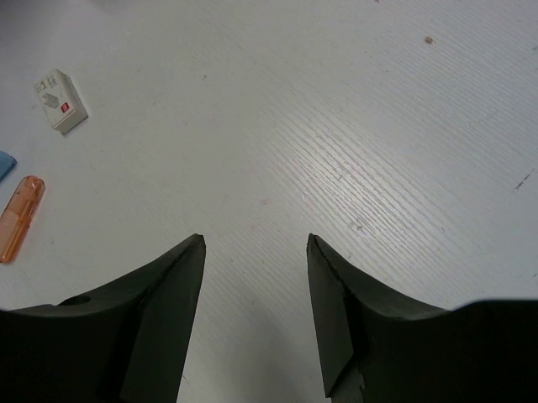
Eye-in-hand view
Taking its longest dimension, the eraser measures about 5.9 cm.
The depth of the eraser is 30.8 cm.
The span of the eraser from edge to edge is 3.5 cm.
